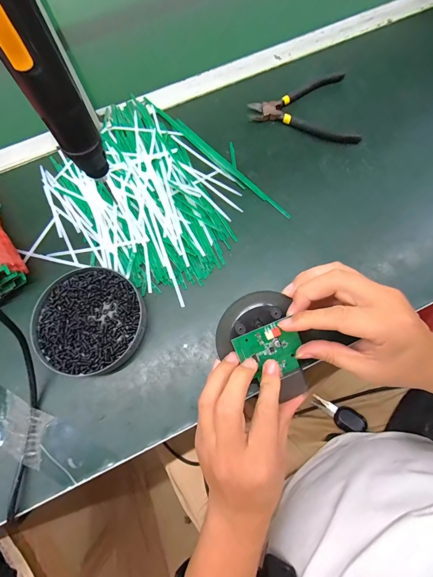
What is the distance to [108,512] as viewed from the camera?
542mm

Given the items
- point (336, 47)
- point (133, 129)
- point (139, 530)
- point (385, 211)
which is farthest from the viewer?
point (139, 530)

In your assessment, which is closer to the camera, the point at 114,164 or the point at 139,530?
the point at 114,164

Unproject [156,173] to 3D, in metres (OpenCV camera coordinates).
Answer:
(-0.075, -0.145, 0.356)

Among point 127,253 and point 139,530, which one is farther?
point 139,530

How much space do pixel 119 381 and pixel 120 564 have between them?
1.711 feet

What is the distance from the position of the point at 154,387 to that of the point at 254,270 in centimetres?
16.4

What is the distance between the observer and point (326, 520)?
283mm

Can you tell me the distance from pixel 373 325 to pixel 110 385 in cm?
25.1

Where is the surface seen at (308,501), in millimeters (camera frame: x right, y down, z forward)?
(102, 235, 312)

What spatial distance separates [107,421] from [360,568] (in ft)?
0.834

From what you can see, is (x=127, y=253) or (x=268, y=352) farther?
(x=127, y=253)

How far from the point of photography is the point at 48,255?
0.339 m

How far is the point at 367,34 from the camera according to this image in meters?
0.447

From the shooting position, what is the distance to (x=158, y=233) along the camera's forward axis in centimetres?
33.2

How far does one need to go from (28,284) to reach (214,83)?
15.11 inches

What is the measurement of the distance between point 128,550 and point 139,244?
0.674 metres

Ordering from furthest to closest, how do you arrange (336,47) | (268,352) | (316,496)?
(336,47) → (316,496) → (268,352)

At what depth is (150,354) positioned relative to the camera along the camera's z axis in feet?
0.978

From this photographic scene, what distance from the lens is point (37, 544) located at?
36.7 centimetres

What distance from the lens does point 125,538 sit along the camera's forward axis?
0.598m

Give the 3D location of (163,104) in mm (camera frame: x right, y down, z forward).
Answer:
(-77, -268, 410)

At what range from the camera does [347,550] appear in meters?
0.252
